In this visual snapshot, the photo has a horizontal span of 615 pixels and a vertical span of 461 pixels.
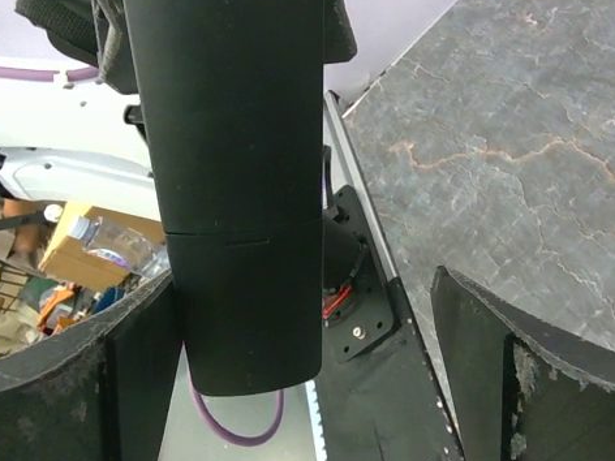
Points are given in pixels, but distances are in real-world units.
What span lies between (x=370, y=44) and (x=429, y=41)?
10.0 centimetres

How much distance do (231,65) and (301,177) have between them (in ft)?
0.096

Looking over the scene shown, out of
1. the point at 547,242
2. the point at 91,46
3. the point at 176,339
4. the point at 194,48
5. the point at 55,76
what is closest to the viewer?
the point at 194,48

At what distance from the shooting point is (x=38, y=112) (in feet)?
1.104

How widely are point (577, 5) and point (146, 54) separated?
1.516ft

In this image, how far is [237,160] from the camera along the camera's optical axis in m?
0.110

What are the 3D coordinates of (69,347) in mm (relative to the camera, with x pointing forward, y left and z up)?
(90, 42, -20)

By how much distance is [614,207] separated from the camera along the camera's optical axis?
1.089 feet

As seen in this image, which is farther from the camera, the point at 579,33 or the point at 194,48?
the point at 579,33

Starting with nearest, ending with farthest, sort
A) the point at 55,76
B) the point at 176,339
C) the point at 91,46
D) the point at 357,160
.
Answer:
the point at 176,339 < the point at 91,46 < the point at 55,76 < the point at 357,160

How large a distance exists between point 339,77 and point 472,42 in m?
0.216

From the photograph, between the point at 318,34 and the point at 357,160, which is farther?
the point at 357,160

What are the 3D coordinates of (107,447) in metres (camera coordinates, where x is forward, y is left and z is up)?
(0.093, 0.036, -0.039)

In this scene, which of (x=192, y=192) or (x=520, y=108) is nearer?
(x=192, y=192)

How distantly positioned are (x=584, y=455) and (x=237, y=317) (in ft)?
0.271

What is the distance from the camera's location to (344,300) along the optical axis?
1.575 ft

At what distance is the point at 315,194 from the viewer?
11.9 cm

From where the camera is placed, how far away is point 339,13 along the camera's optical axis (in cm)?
12.2

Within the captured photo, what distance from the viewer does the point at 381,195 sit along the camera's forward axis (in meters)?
0.528

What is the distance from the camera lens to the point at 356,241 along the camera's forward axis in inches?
19.12

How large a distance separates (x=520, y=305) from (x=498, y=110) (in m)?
0.191

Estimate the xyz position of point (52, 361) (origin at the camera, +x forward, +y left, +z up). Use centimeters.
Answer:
(8.3, 4.1, -2.1)

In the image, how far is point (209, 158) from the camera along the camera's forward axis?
0.109 metres
